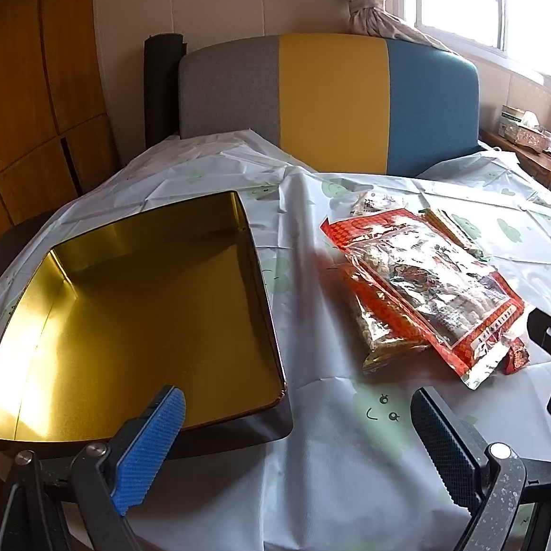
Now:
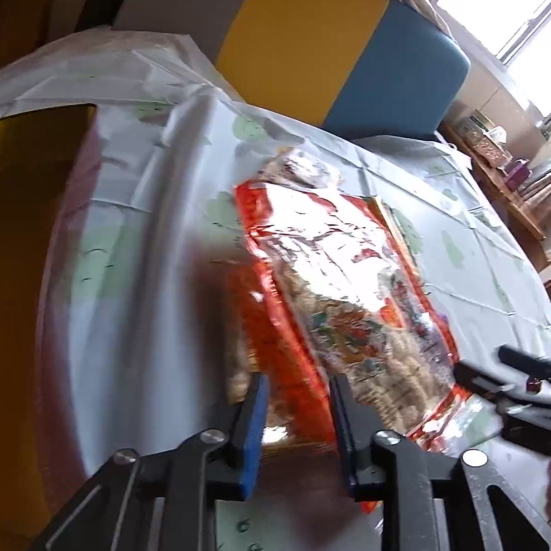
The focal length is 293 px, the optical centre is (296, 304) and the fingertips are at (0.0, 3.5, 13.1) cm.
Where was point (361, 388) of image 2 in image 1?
[431, 304]
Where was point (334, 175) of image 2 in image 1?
[399, 201]
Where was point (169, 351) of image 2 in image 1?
[324, 311]
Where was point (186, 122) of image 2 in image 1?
[291, 194]
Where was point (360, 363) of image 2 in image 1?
[426, 291]
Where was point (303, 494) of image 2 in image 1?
[412, 377]
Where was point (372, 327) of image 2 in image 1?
[427, 272]
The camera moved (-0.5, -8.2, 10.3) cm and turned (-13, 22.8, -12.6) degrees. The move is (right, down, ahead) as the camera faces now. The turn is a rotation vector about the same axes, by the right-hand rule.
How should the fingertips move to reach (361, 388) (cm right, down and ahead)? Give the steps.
Same point in image 1: (431, 304)
Lens distortion: small
With the camera's turn undone = (431, 304) rotated by (13, -22.8, 12.6) degrees = (312, 254)
Shift in y = 254 − 388 = -134 px
Pixels from centre = 254 − 304 = -50 px
Depth = (focal length × move down − pixels from centre × move ahead) ÷ shift = (293 × (-8.2) − (-50) × 10.3) ÷ (-134) = (-2402.6 − (-515)) ÷ (-134) = -1887.6 ÷ (-134) = 14.1 cm
Right of the camera ≈ 3.3 cm
Down from the camera ≈ 4.2 cm
From the fingertips = (right, down, depth) − fingertips = (3.3, 4.2, 14.1) − (0.0, 3.5, 13.1) = (3.3, 0.7, 1.0) cm
Would the fingertips close on that exact spot? maybe
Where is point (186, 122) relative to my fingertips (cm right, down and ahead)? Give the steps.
Same point in image 1: (291, 194)
Lens distortion: too large to triangulate
Estimated depth ≈ 21.9 cm
Right of the camera ≈ -10.2 cm
Down from the camera ≈ -16.8 cm
From the fingertips = (right, down, depth) − fingertips = (-10.2, -16.8, 21.9) − (0.0, 3.5, 13.1) = (-10.2, -20.3, 8.8) cm
Would the fingertips close on that exact spot? no
